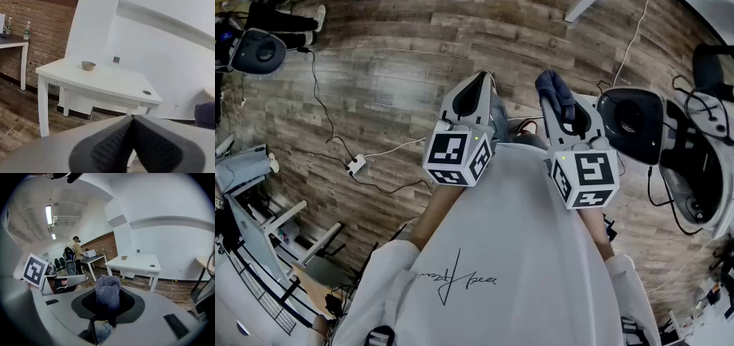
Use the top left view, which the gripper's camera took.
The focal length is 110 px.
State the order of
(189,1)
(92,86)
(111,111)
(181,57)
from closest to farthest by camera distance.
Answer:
(92,86) < (189,1) < (181,57) < (111,111)

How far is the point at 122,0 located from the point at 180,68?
3.812 ft

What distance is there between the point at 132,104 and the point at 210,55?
1.559 metres

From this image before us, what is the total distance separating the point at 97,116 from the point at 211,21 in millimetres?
2039

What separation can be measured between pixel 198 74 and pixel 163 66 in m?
0.607

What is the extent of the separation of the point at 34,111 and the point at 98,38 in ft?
3.918

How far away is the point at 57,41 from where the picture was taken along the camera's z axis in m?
1.335

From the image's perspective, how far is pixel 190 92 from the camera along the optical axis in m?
1.442

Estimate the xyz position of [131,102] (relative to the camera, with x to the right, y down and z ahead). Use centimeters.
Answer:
(13.9, 9.8, 66.2)

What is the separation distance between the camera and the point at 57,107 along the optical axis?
57.82 inches

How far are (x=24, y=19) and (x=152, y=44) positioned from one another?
5.815 feet

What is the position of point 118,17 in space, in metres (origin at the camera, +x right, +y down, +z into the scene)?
(0.111, -0.796, 1.134)

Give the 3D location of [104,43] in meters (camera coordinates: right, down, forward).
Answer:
(-0.040, -0.447, 1.121)

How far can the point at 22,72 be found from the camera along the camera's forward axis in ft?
4.844

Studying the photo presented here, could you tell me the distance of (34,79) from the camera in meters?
1.545

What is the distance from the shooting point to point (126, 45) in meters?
1.250

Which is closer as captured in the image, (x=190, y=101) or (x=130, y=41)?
(x=130, y=41)

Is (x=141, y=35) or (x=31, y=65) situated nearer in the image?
(x=141, y=35)

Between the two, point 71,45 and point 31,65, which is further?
point 31,65

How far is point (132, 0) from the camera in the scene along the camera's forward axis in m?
0.955

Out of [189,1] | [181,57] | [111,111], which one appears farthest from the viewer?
[111,111]

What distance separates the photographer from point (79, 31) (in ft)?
3.578

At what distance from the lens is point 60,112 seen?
58.50 inches
